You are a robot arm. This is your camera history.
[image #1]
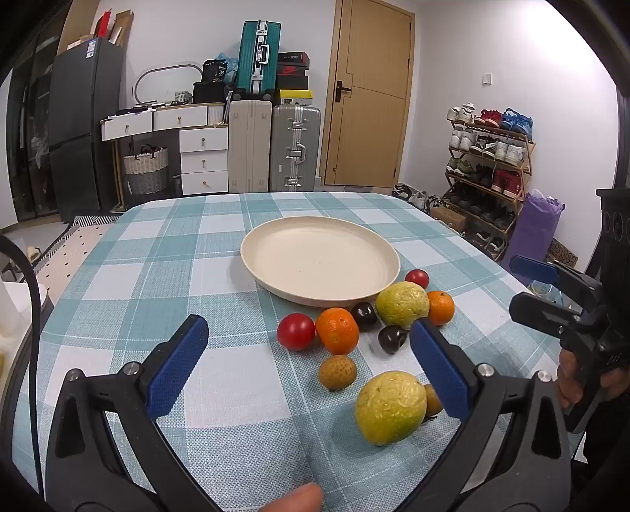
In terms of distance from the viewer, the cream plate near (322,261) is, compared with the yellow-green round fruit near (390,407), farther.
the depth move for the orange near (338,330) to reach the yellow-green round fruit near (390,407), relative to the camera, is closer
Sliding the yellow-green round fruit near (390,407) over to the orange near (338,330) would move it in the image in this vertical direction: up.
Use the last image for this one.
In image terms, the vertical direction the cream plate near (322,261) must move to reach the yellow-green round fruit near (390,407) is down.
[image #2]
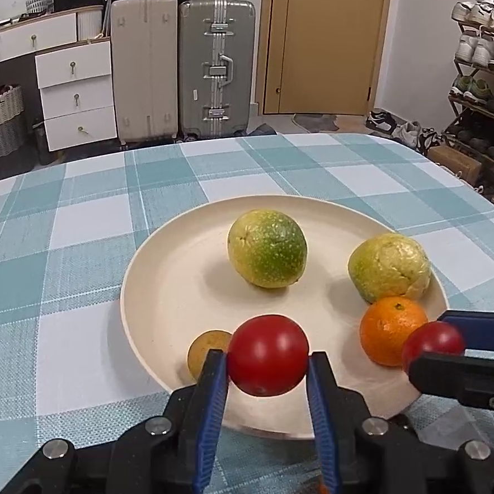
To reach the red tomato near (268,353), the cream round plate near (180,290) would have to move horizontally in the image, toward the right.
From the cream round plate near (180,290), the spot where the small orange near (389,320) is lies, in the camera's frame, 0.118 m to the right, 0.013 m down and 0.046 m back.
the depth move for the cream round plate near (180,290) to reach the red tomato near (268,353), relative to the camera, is closer
